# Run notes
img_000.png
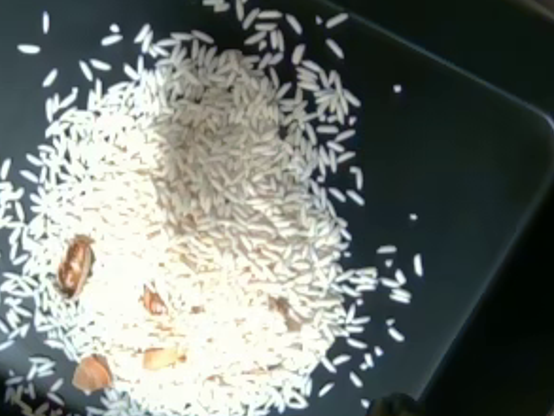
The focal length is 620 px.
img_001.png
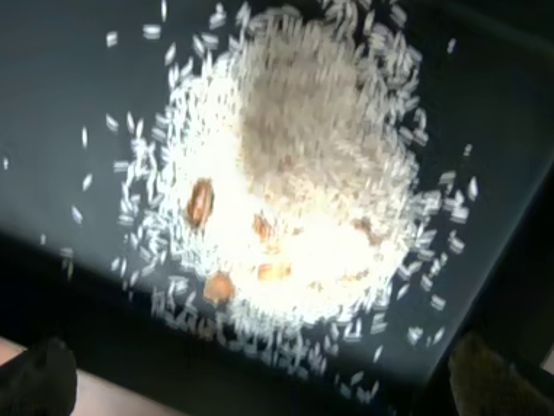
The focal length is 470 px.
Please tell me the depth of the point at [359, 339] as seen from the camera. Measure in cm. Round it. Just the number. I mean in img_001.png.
21
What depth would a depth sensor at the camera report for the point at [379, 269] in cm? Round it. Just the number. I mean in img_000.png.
21
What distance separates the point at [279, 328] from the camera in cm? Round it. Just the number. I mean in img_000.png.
20
